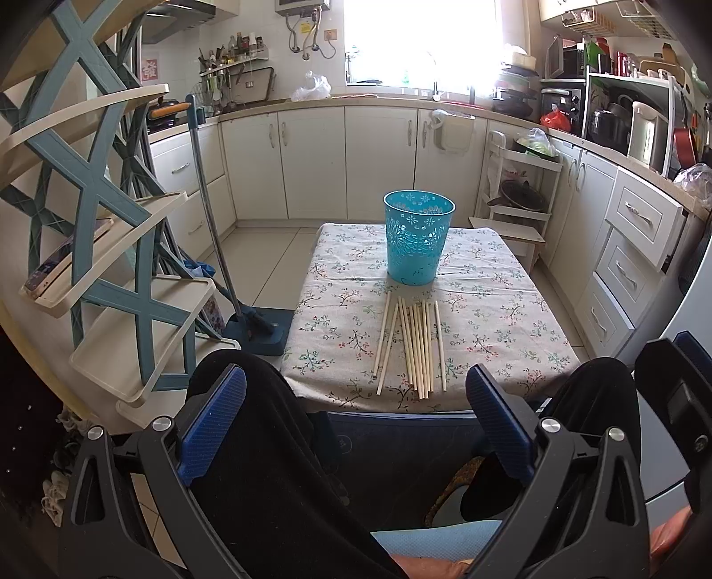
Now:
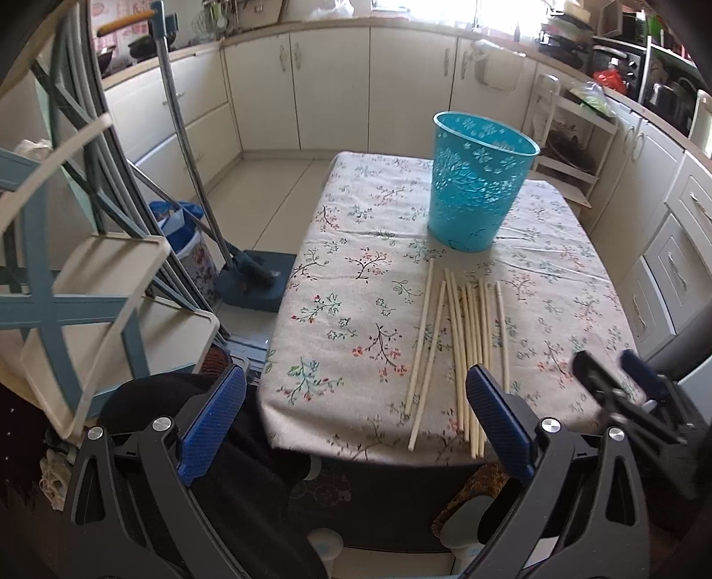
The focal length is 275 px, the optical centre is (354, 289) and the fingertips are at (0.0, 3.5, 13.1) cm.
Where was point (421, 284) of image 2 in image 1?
[382, 307]
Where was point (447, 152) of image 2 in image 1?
[392, 221]
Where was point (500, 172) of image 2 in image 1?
[425, 228]
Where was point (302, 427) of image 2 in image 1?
[309, 388]
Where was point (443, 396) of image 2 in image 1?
[398, 366]
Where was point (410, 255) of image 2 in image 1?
[375, 291]
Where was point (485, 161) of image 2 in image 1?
[414, 223]
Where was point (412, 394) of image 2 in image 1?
[377, 366]
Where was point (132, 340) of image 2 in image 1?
[189, 344]
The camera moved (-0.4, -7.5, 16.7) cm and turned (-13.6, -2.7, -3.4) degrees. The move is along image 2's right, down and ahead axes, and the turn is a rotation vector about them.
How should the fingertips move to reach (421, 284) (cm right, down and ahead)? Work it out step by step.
Same point in image 1: (382, 307)
Lens distortion: small
Corrected for the turn = (382, 307) rotated by (13.6, 2.7, 3.4) degrees = (396, 243)
Parallax in y = 243 − 284 = -41 px
Pixels from centre = 243 − 289 = -46 px
Depth = (focal length × move down − pixels from centre × move ahead) / parallax = (275 × (-7.5) − (-46) × 16.7) / (-41) = (-2062.5 − (-768.2)) / (-41) = -1294.3 / (-41) = 31.6 cm
Right of the camera ≈ 7.9 cm
Down from the camera ≈ -0.6 cm
Offset = (right, down, depth) − fingertips = (7.9, -0.6, 31.6) − (0.0, 3.5, 13.1) = (7.9, -4.1, 18.5) cm
Would closing now pinch that exact spot? no
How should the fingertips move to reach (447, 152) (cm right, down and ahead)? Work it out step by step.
Same point in image 1: (392, 221)
Lens distortion: too large to triangulate
Estimated depth ≈ 26.3 cm
Right of the camera ≈ 10.3 cm
Down from the camera ≈ -15.1 cm
Offset = (right, down, depth) − fingertips = (10.3, -15.1, 26.3) − (0.0, 3.5, 13.1) = (10.3, -18.6, 13.2) cm
Would closing now pinch that exact spot? no
